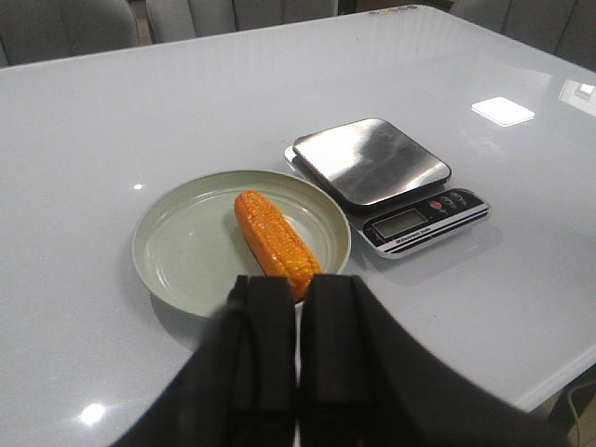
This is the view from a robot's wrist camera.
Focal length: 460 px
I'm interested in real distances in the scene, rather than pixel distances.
Operator: distance from the point at [298, 66] to the point at [486, 32]? No need to be exact. Don't use digits.
Robot: four hundred fifty-three millimetres
Operator: Guess how far the point at [404, 193] is from the lens. No need to be exact. Don't use digits.
Robot: four hundred sixty-four millimetres
Operator: Work out whether the point at [505, 242] or the point at [486, 32] is the more distant one.
Robot: the point at [486, 32]
Operator: Next: the point at [135, 117] or the point at [560, 307], which is closer to the camera?
Robot: the point at [560, 307]
Operator: How far is the point at [215, 223] from the point at [135, 117]? No need to be exact. Don't use digits.
Robot: two hundred sixty-nine millimetres
Operator: How far does the camera sit from the point at [298, 66]? No need to be exact. Don't use digits.
Robot: seven hundred ninety-eight millimetres
Operator: Using depth, how far is the point at [505, 242] from the point at [404, 193]? No need to be exact. Don't use digits.
Robot: one hundred fourteen millimetres
